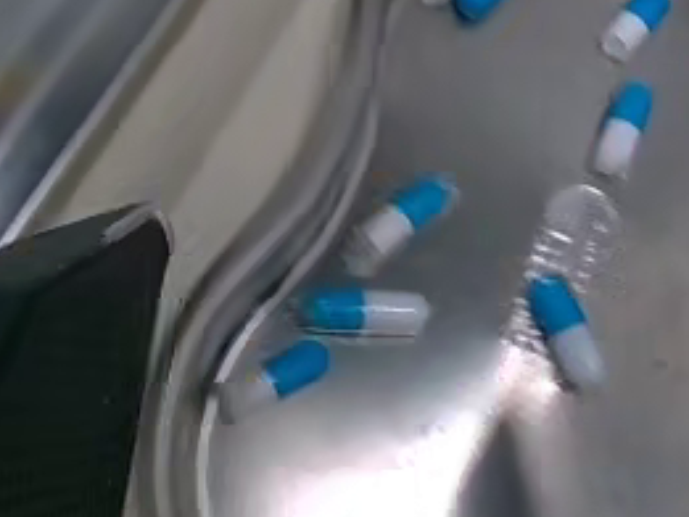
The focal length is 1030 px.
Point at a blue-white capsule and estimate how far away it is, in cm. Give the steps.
Location: (629, 106)
Endpoints: (605, 174), (640, 83)
Size in pixels = √((640 − 605)² + (174 − 83)²) = 97 px
True size ≈ 2.2 cm
Distance = focal length × true size ÷ size in pixels = 1030 × 2.2 ÷ 97 = 23.4 cm
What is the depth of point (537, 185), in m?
0.211
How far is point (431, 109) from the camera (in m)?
0.207
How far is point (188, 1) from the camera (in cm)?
20.3
